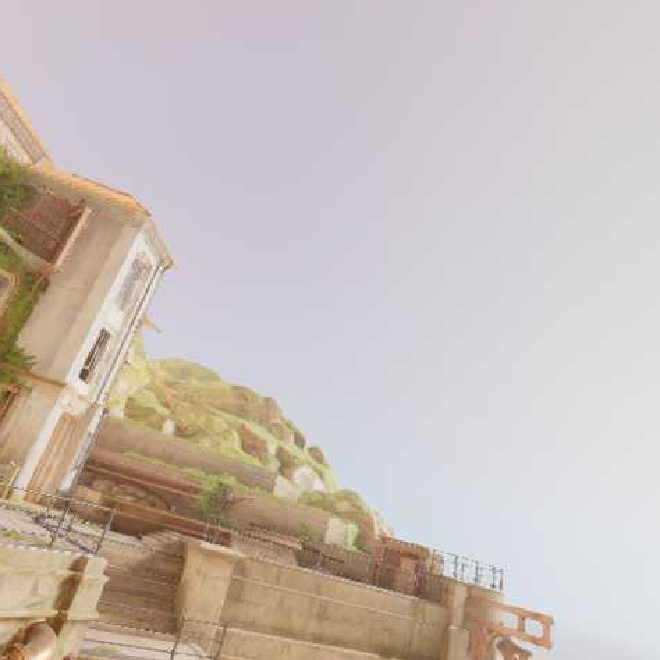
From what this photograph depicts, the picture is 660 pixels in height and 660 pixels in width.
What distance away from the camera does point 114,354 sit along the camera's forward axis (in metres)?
20.1

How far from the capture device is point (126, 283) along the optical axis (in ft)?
68.1

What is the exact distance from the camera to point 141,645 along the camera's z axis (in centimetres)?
1056

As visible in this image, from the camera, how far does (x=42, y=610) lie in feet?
25.5

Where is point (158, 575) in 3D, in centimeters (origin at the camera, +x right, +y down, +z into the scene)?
(-552, 788, 1345)

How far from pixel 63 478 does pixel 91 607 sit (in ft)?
35.8

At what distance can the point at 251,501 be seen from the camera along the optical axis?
21.9m

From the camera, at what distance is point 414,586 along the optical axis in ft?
60.8

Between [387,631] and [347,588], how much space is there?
8.10 feet

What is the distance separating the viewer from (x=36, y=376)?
53.5ft

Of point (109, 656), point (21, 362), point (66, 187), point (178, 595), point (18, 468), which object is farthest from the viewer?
point (66, 187)

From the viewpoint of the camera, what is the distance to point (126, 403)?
2761cm

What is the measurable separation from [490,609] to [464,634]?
2.07 m

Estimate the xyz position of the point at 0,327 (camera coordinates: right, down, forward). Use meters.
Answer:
(-12.98, -0.03, 16.64)

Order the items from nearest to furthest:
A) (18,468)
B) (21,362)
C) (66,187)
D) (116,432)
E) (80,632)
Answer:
(80,632), (18,468), (21,362), (66,187), (116,432)

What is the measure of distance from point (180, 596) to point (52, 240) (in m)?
15.2

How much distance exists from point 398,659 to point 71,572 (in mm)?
13136

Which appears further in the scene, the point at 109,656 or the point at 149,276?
the point at 149,276

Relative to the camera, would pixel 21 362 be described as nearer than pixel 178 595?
No

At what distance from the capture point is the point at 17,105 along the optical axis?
74.8ft

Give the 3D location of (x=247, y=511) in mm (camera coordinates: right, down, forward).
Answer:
(-4231, 9222, 21704)

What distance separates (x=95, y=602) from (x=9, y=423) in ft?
33.0

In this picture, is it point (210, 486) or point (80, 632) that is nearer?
point (80, 632)
